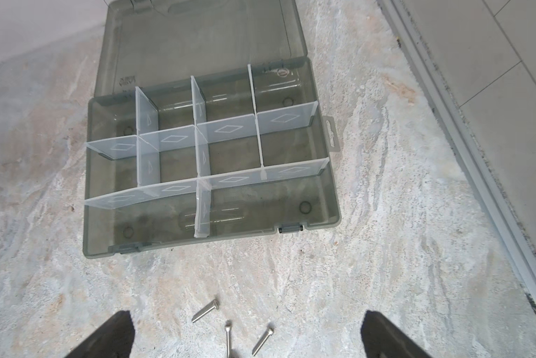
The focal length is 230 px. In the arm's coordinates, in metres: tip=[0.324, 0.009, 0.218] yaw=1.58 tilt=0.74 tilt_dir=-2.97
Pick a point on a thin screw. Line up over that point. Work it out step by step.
Thin screw: at (268, 333)
Going straight down, the gripper lands at: (268, 279)
Gap right in the image ≈ -0.002 m
Gap up in the image ≈ -0.056 m
Image right, in the arm's axes = (cos(yaw), sin(yaw)) = (cos(1.58), sin(1.58)) = (-0.009, 1.000)
Image up, in the arm's axes = (-sin(yaw), cos(yaw)) = (-1.000, -0.009)
Move = gap right · image right + gap up · image up = -0.002 · (-0.009, 1.000) + (-0.056) · (-1.000, -0.009) = (0.056, -0.001) m
Goal = tip + move = (0.324, 0.009) + (0.056, -0.001) = (0.380, 0.008) m
Distance to move = √(0.056² + (-0.001)²) = 0.056 m
Lined up to begin with (within 0.02 m)? 0.056 ≥ 0.02, so no
